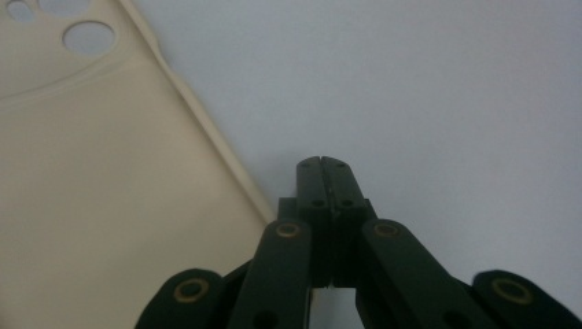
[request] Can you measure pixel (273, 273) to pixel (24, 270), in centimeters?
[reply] Just about 6.9cm.
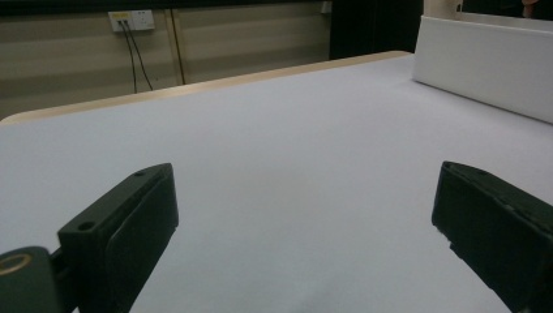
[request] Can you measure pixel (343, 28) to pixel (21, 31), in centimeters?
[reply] Just about 133.9cm.
